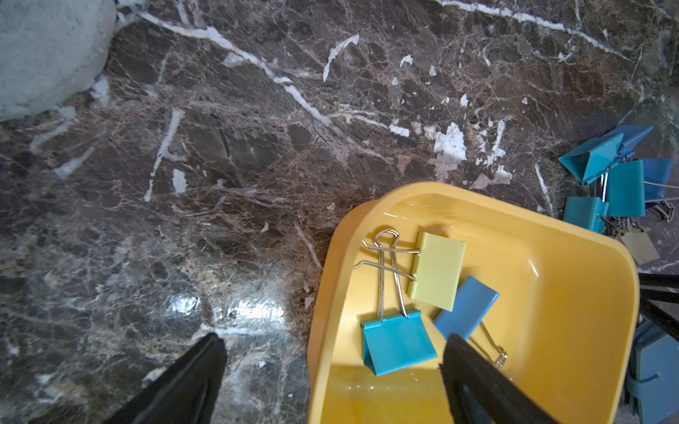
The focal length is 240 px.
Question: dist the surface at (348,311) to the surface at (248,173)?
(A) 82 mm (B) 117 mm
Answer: B

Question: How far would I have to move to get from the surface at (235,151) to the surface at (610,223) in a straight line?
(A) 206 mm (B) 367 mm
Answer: B

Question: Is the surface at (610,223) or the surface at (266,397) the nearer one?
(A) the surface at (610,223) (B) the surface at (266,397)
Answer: B

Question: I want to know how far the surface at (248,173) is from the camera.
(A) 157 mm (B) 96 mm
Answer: A

